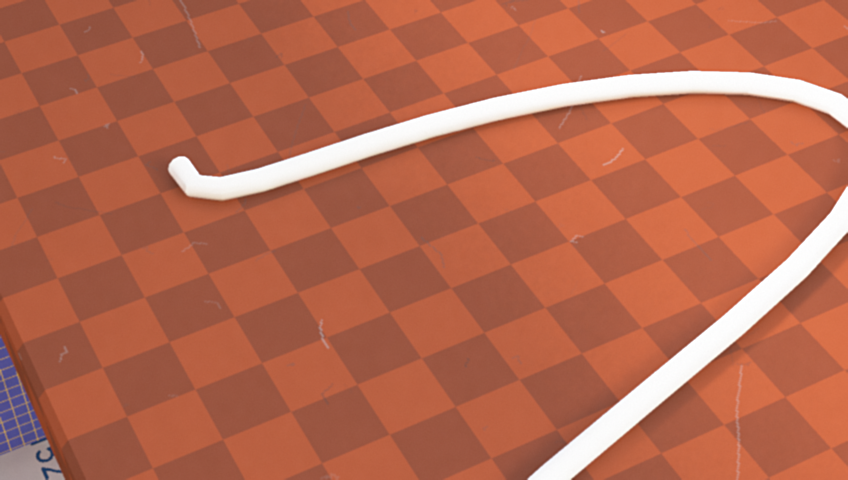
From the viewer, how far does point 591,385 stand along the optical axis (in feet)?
1.229

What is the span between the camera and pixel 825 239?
0.399 m

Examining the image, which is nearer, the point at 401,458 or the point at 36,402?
the point at 401,458

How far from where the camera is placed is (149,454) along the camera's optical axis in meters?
0.364

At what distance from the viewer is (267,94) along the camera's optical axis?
45.4 cm

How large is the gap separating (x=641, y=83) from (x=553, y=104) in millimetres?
25

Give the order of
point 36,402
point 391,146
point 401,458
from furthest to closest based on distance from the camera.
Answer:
1. point 391,146
2. point 36,402
3. point 401,458

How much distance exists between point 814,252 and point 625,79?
7.9cm

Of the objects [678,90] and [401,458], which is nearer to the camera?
[401,458]

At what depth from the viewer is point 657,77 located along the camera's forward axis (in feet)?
1.461

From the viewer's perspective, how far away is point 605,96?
17.50 inches

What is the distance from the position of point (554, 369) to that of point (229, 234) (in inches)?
3.69

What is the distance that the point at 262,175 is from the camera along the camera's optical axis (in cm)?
42.1

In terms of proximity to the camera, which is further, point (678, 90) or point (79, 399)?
point (678, 90)

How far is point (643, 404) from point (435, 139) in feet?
0.358

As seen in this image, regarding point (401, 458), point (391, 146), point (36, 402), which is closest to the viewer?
point (401, 458)

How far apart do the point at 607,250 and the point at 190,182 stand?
0.110 metres

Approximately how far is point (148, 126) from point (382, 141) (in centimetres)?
6.7

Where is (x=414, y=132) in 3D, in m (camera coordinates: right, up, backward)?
(-0.003, 0.029, -0.433)

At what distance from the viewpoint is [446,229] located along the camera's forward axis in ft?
1.356

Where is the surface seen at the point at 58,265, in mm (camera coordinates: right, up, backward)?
(-93, -6, -408)

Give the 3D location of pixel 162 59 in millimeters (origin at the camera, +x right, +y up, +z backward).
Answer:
(-76, 52, -467)

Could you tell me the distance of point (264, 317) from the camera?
393 millimetres
